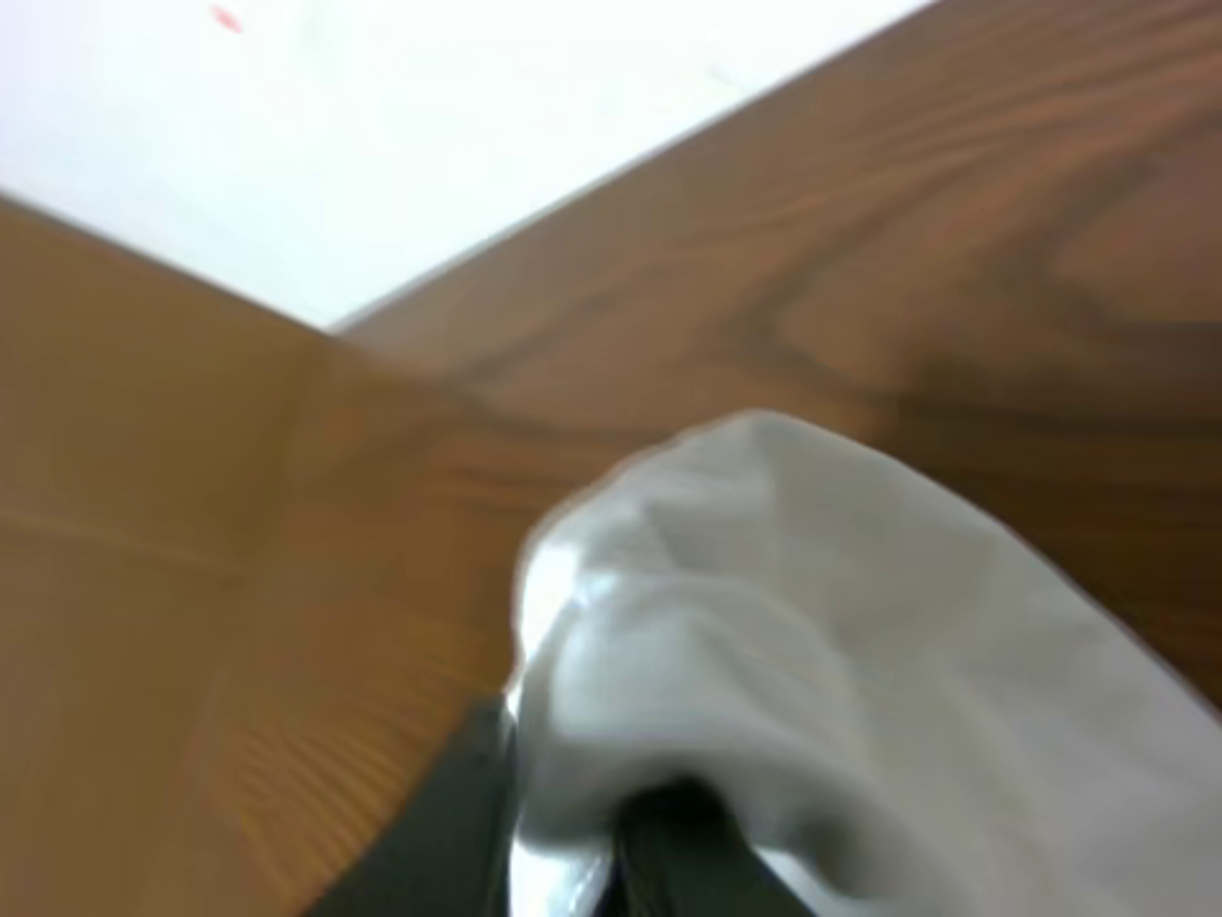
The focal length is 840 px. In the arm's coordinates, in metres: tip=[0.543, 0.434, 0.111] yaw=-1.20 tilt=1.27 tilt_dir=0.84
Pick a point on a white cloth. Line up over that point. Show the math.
White cloth: at (1051, 815)
Spot straight below the gripper: (1036, 841)
Error right in the picture ~ 0.003 m
Error up in the picture ~ 0.004 m
Picture right, in the arm's axes = (cos(yaw), sin(yaw)) = (cos(-1.20), sin(-1.20)) = (0.362, -0.932)
Picture up, in the arm's axes = (-sin(yaw), cos(yaw)) = (0.932, 0.362)
Move = error right * picture right + error up * picture up = 0.003 * (0.362, -0.932) + 0.004 * (0.932, 0.362) = (0.005, -0.001) m
Goal = tip + move = (0.543, 0.434) + (0.005, -0.001) = (0.548, 0.433) m
Distance to move = sqrt(0.005**2 + (-0.001)**2) = 0.005 m
Lined up to begin with (within 0.02 m)? 0.005 < 0.02, so yes
